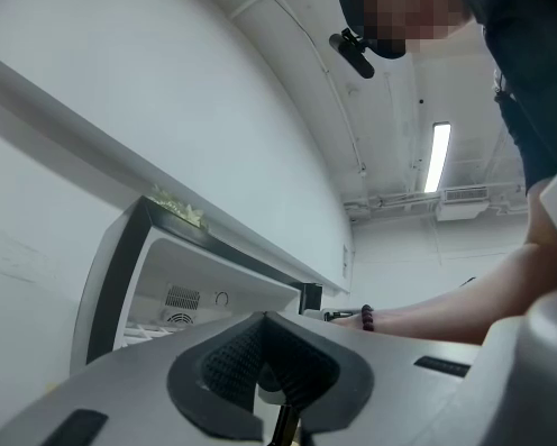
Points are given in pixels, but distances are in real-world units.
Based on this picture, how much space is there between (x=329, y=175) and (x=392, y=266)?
6.838ft

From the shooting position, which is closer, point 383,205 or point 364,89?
point 364,89

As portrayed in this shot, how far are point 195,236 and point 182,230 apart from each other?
1.7 cm

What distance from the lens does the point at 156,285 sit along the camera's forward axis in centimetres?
29.7

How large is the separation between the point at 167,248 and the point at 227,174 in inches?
26.57

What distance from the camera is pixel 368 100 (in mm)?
1637

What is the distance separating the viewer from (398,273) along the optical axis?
8.965 ft

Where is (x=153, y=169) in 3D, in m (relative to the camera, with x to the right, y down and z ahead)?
(-0.438, -0.195, 0.497)

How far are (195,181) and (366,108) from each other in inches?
84.84

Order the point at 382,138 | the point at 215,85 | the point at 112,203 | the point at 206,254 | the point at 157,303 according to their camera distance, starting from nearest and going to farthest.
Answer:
the point at 206,254 < the point at 157,303 < the point at 112,203 < the point at 215,85 < the point at 382,138

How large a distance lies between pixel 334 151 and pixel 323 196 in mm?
685

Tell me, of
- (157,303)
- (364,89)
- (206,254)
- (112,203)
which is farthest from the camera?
(364,89)

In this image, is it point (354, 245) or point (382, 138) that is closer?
point (382, 138)

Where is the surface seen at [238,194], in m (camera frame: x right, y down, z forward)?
(-0.199, -0.143, 0.832)

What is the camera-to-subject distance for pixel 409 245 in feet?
9.386

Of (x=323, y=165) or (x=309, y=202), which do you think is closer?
(x=309, y=202)

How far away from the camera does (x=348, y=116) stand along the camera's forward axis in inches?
73.03

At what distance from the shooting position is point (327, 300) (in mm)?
2134

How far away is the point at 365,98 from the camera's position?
5.337ft

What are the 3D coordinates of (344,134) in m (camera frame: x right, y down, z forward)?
(0.838, -1.123, 1.963)

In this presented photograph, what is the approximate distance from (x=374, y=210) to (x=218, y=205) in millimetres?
3374

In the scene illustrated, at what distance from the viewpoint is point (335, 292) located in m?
2.397

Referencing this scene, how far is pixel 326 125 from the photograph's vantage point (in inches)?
74.79
